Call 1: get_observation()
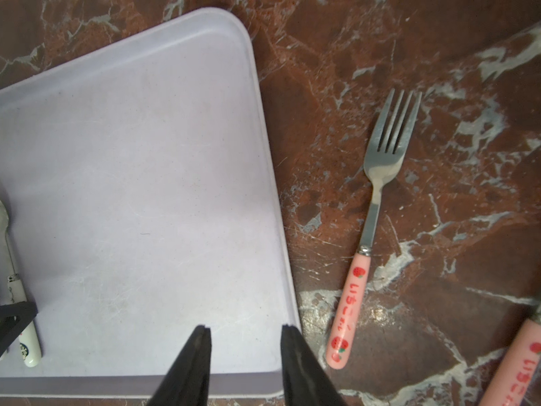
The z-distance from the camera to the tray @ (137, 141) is 180 mm.
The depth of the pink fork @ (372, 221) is 164 mm.
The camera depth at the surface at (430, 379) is 174 mm.
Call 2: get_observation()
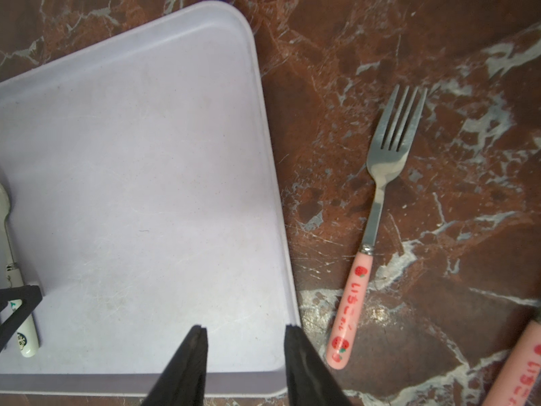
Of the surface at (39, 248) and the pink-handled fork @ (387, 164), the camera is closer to the pink-handled fork @ (387, 164).
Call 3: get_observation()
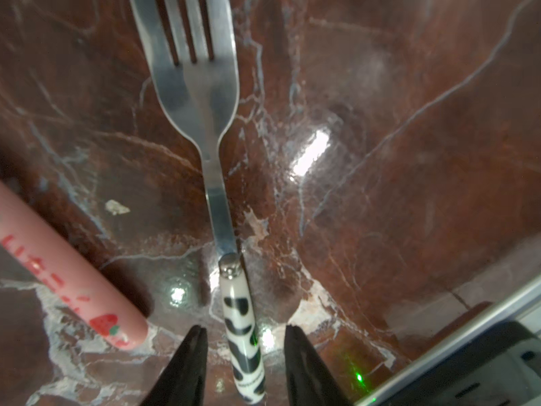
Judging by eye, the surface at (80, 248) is 79 mm from the camera.
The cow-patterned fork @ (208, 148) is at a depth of 73 mm.
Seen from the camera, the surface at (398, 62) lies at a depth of 73 mm.
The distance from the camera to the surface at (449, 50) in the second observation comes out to 155 mm.
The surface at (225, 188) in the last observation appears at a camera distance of 80 mm.
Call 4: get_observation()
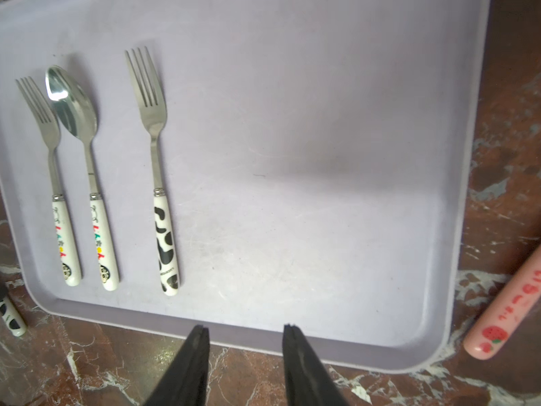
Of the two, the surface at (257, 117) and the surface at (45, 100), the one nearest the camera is the surface at (257, 117).
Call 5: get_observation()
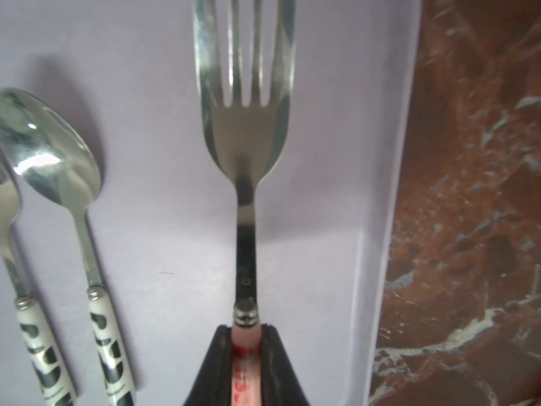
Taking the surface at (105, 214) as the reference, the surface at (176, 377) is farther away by 35 mm.
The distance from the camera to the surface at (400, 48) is 108 mm.
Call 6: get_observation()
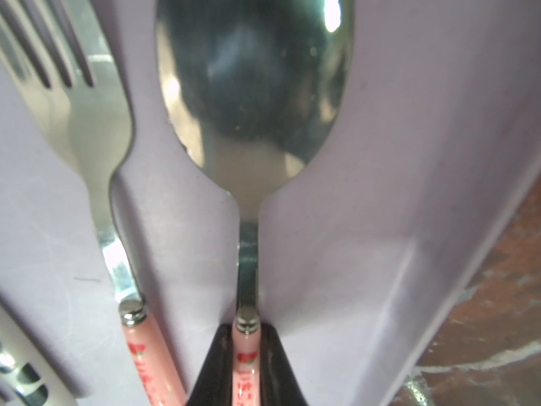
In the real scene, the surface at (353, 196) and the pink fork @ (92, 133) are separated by 71 mm, point to point.
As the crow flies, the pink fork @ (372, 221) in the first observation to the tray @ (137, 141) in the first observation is 191 mm.
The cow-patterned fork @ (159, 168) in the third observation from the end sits 180 mm from the camera.
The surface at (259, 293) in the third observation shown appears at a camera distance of 103 mm.
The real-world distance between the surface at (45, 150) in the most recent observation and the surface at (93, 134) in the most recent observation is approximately 14 mm.
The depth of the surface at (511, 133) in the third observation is 90 mm.
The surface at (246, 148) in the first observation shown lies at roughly 172 mm from the camera.
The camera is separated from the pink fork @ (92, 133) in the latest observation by 52 mm.
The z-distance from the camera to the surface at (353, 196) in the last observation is 68 mm.
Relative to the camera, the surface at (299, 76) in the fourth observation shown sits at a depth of 151 mm.
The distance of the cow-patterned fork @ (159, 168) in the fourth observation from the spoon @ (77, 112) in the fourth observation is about 83 mm.
